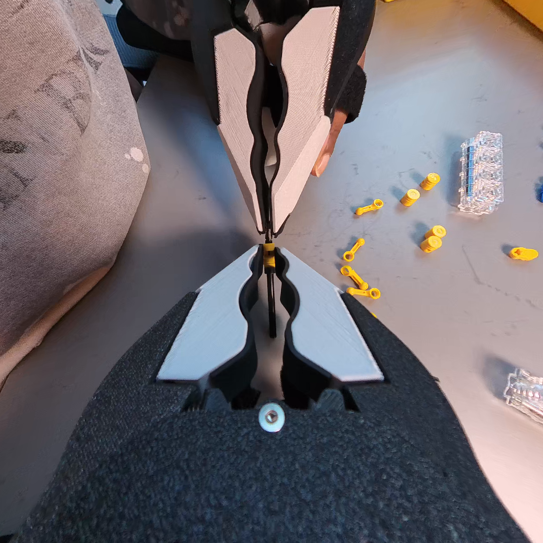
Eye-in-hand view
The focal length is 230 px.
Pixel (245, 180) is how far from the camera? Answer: About 13.0 centimetres
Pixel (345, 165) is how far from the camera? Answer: About 19.9 centimetres
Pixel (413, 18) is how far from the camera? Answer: About 25.9 centimetres
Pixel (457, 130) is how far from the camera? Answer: About 21.0 centimetres
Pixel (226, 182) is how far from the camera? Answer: About 19.4 centimetres
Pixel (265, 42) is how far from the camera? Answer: About 12.6 centimetres
